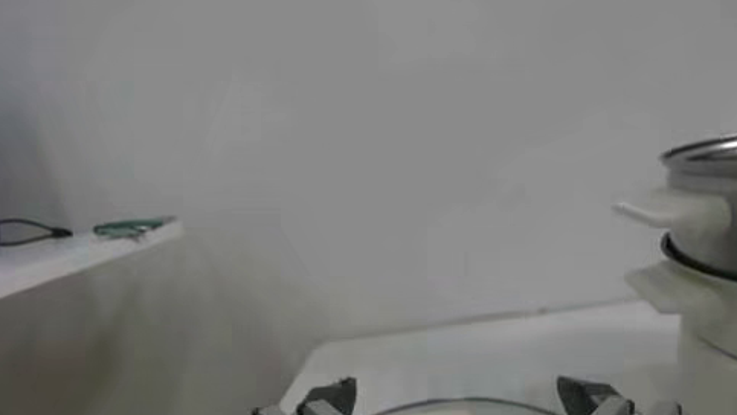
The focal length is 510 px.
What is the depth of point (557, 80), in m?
0.63
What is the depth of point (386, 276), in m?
0.72
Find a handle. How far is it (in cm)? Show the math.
Pixel: (693, 214)
Endpoints: (617, 203), (729, 219)
Size in pixels = √((729 - 617)² + (219 - 203)²) = 113 px
Actual size ≈ 7.4 cm
Depth = focal length × actual size / size in pixels = 510 × 7.4 / 113 = 33.4 cm
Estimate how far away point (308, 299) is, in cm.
73.3
